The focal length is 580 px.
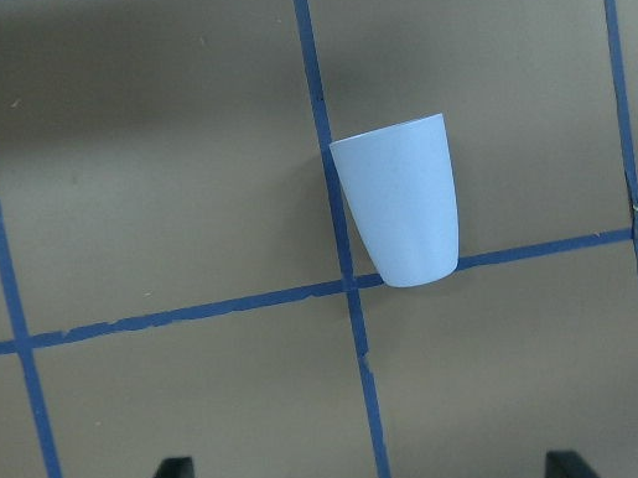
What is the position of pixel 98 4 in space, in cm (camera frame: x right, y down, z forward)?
(-15.4, -16.3, 40.7)

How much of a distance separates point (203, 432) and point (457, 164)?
0.280 m

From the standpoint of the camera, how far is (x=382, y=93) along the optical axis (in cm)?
43.4

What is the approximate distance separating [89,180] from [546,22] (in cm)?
36.1

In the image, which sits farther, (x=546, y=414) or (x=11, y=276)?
(x=546, y=414)

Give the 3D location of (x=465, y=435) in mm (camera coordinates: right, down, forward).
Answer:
(116, 156, 451)

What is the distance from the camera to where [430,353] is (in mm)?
445

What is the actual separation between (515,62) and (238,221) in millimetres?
244

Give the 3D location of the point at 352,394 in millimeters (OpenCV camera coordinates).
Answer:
(26, 120, 439)

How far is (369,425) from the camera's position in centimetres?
44.2

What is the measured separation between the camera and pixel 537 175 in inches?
17.73

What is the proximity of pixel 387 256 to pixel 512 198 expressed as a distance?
5.09 inches

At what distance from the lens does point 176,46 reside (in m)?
0.415

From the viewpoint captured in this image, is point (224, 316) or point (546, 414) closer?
point (224, 316)

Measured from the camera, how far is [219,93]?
41.9 centimetres

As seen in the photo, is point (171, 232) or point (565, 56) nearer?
point (171, 232)

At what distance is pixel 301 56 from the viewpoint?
426mm

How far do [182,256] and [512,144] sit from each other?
0.265 metres

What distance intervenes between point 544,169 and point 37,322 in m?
0.396

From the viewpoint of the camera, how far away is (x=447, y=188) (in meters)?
0.379

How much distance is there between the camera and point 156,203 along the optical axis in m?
0.417
